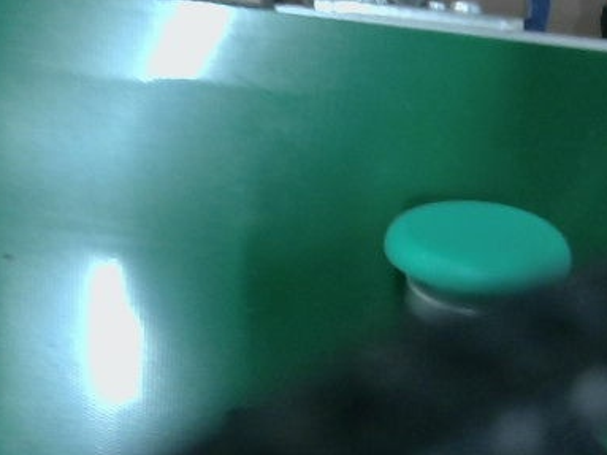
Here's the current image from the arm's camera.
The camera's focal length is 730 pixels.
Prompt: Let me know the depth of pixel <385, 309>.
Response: Roughly 0.179 meters

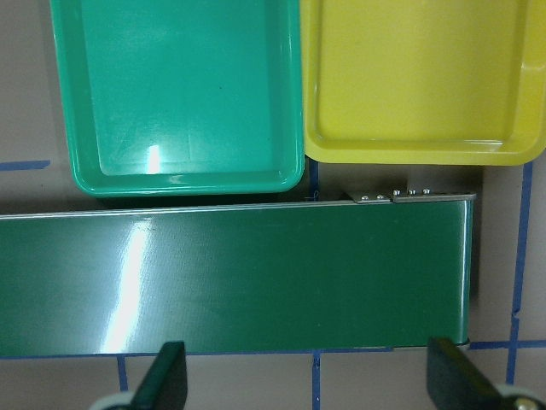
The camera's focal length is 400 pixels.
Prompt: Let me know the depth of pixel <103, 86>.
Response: Roughly 0.430 meters

